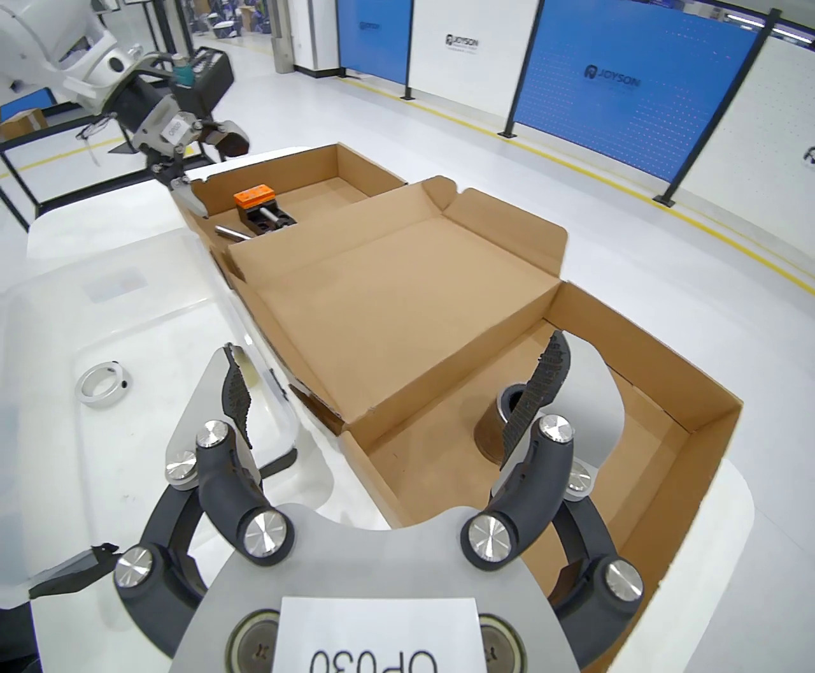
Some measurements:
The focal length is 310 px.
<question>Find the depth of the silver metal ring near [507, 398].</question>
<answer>about 25.7 cm</answer>
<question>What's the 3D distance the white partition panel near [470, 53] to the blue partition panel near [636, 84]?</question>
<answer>about 148.4 cm</answer>
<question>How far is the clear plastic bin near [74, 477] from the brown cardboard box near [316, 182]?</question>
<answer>about 57.4 cm</answer>
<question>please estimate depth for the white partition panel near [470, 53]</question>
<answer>about 267.9 cm</answer>
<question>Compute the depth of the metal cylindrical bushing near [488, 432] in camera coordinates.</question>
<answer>about 27.7 cm</answer>
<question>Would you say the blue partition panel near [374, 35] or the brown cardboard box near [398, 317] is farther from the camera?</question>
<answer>the blue partition panel</answer>
